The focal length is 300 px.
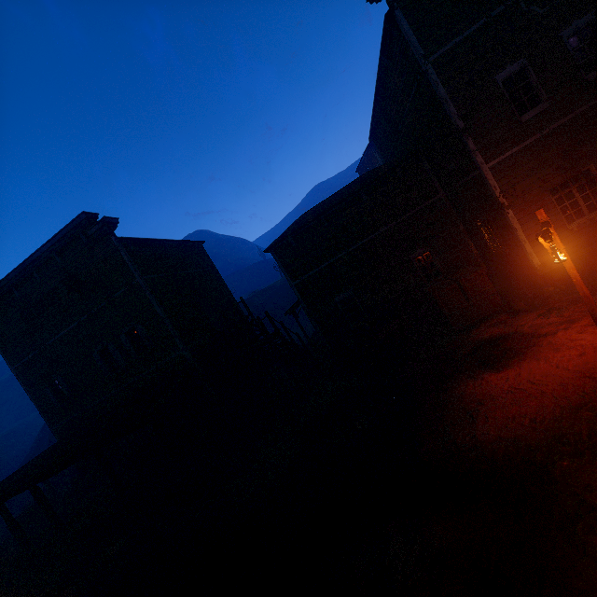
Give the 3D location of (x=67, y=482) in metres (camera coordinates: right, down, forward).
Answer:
(-16.91, 13.49, 21.86)

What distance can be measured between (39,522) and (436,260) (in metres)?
24.8

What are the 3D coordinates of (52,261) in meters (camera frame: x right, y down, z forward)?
(-12.36, -1.85, 15.01)

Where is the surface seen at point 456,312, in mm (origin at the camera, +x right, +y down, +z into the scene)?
(6228, 533, 11758)

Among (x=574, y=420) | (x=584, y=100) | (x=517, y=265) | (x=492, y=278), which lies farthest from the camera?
(x=492, y=278)

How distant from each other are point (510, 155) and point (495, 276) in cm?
635

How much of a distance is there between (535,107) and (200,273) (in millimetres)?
17792

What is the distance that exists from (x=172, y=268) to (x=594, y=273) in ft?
60.9

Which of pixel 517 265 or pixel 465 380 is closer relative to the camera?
pixel 465 380

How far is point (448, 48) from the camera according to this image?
32.0 feet

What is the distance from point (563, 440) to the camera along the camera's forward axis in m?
5.43

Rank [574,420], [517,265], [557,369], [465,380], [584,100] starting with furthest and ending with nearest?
[517,265] > [584,100] > [465,380] > [557,369] > [574,420]

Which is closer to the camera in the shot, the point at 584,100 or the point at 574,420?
the point at 574,420

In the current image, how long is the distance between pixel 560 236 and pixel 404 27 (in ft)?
28.5

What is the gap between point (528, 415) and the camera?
249 inches

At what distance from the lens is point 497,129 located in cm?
987

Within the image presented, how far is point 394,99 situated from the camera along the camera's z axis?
1390cm

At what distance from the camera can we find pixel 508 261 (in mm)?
12031

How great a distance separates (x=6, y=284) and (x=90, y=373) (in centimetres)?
633

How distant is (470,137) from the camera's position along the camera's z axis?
10.0 metres

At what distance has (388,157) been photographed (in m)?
20.1

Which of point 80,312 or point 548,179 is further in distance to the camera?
point 80,312

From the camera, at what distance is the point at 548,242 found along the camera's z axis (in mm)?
6582
